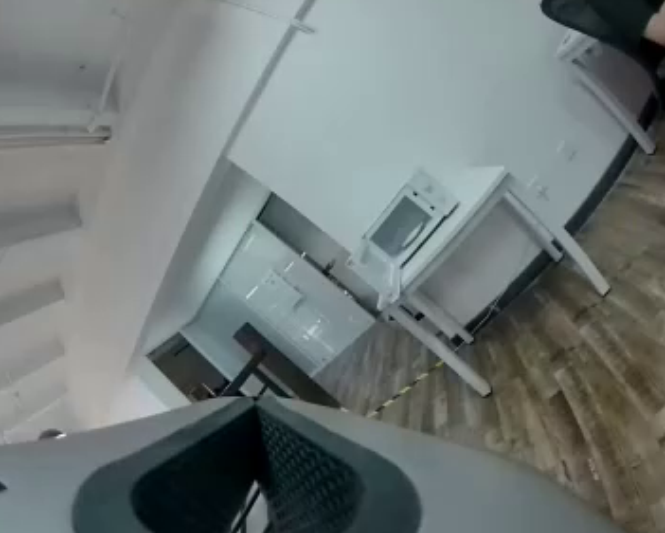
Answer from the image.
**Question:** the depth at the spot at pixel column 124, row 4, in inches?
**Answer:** Relative to the camera, the spot at pixel column 124, row 4 sits at a depth of 54.1 inches.

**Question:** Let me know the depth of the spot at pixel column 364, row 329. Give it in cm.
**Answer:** Relative to the camera, the spot at pixel column 364, row 329 sits at a depth of 457.2 centimeters.

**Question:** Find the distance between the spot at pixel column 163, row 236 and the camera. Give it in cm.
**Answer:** The depth of the spot at pixel column 163, row 236 is 234.8 centimeters.

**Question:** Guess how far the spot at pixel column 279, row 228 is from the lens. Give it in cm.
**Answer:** From the lens, the spot at pixel column 279, row 228 is about 452.7 centimeters away.

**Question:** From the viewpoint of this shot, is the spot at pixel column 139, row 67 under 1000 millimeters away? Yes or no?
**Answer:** no

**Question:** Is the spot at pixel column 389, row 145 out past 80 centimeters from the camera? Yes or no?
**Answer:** yes

